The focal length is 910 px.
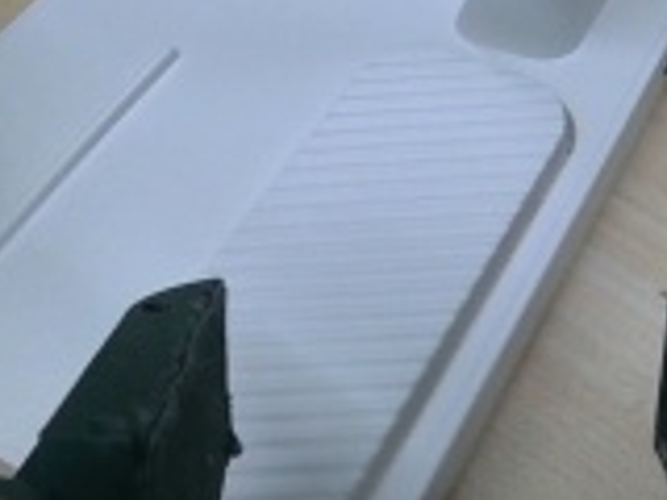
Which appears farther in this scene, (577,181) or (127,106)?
(127,106)

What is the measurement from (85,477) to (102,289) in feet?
0.26

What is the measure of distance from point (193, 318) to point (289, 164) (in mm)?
68

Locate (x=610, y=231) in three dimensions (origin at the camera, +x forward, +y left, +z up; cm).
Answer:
(15.7, -4.8, 0.3)

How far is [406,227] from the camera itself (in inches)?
5.56

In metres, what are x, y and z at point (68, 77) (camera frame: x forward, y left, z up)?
(0.175, 0.050, 0.033)

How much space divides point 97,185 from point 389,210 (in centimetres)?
5.1

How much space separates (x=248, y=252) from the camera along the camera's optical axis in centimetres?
14.3

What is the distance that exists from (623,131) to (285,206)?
0.190 feet

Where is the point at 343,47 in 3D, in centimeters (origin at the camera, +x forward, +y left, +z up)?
(16.9, -0.2, 3.7)

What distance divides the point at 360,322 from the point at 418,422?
0.02 m

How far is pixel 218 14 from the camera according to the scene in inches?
7.07

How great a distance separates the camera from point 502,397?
141 mm

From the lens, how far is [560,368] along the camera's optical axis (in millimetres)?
143

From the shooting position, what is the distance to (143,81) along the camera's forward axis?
17.1cm

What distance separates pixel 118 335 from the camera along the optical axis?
0.09 metres

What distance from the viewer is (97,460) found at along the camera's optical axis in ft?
0.22

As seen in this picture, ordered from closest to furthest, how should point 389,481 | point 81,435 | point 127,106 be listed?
point 81,435, point 389,481, point 127,106

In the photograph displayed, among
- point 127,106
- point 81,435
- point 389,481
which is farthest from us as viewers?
point 127,106

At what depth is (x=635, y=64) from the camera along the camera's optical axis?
0.16m

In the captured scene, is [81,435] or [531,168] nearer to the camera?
[81,435]

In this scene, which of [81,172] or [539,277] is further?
[81,172]
